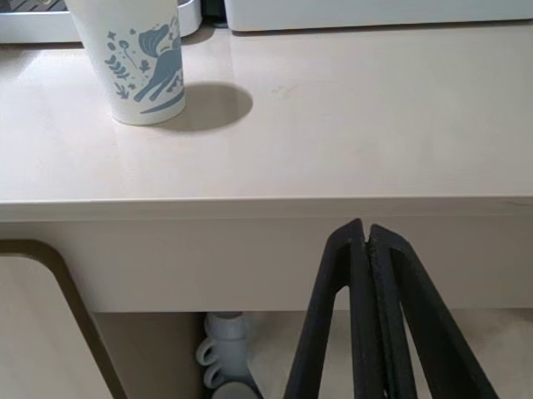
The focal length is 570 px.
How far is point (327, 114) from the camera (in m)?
0.406
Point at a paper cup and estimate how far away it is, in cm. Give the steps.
Position in the image: (126, 18)
Edge pixels: (82, 44), (180, 39)
Span in the image = sqrt((180 - 82)**2 + (44 - 39)**2) = 98 px
Actual span ~ 6.0 cm
Depth = focal length * actual span / span in the image = 570 * 6.0 / 98 = 34.9 cm
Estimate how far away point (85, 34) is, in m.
0.355
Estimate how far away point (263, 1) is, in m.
0.491
